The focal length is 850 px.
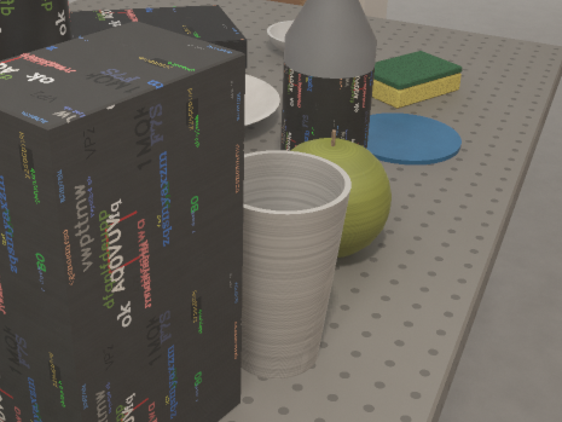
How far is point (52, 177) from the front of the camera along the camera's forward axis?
282 mm

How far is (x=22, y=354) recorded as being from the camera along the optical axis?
0.343 m

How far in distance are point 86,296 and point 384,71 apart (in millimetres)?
540

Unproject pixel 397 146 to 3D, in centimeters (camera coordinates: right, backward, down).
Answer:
(9.6, -70.5, -5.3)

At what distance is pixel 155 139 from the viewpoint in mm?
316

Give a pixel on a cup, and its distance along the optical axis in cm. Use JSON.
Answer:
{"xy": [288, 258], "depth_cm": 40.6}

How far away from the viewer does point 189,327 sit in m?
0.374

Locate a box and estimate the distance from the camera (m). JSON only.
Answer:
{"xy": [103, 248], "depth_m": 0.312}

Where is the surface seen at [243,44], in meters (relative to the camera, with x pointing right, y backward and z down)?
(-0.037, -0.851, -0.165)

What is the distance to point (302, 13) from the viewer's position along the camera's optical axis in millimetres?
568

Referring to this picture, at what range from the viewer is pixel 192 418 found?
401 mm

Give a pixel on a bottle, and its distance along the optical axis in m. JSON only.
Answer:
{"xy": [329, 61], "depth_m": 0.558}

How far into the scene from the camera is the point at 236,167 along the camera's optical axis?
364mm

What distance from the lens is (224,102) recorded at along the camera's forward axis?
342 millimetres
